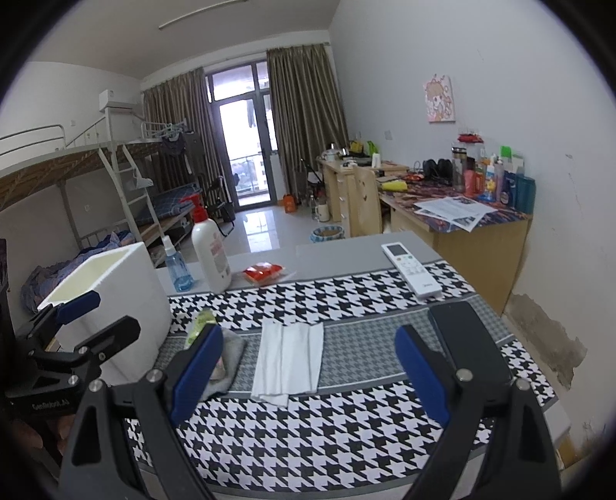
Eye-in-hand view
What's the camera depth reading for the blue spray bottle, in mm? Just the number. 462
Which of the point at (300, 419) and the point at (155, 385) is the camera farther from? point at (300, 419)
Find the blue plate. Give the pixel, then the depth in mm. Not in view.
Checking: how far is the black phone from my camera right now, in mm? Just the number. 247
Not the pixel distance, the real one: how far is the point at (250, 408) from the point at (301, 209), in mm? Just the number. 3452
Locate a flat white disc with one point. Not in view.
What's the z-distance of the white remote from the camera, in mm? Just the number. 389
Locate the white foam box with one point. (115, 292)
